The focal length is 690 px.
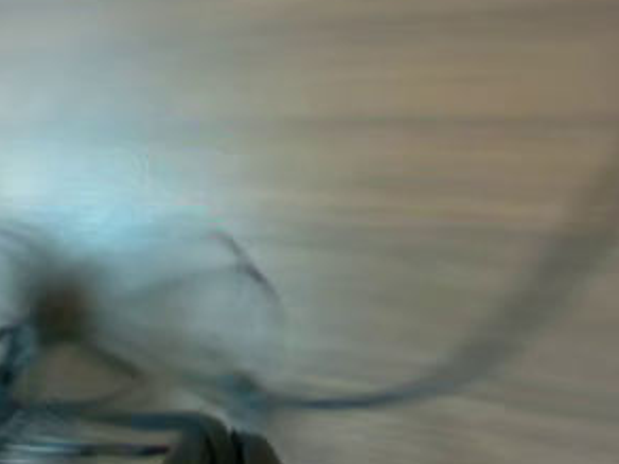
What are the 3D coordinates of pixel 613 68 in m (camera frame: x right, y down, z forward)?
(0.144, -0.079, 0.346)

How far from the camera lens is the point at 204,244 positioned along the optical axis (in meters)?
0.381

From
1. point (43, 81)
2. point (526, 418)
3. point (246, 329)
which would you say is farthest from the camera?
point (43, 81)

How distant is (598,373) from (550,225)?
69 mm

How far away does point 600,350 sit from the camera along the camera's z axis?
318 millimetres

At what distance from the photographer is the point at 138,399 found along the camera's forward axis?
1.211ft

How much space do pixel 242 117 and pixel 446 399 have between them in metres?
0.188

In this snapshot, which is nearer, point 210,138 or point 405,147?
point 405,147

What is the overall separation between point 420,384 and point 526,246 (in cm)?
8.2

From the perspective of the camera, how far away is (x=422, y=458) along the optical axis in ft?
1.067

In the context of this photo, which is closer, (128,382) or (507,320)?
(507,320)

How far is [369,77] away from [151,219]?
148mm

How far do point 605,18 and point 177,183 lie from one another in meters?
0.239

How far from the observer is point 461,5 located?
37.6cm

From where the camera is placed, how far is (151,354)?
1.226 feet

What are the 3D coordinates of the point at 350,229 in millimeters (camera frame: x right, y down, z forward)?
(20, -1, 361)

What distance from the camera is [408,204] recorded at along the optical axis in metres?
0.357

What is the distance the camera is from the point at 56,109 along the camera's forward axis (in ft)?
1.430

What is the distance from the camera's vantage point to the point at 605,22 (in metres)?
0.353

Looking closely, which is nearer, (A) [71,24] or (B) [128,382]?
(B) [128,382]

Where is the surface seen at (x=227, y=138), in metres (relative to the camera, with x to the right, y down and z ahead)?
(-0.048, -0.054, 0.394)

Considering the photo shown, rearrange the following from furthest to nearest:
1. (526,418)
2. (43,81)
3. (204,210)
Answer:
(43,81) > (204,210) > (526,418)

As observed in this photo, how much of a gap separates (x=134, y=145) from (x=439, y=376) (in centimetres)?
22.1
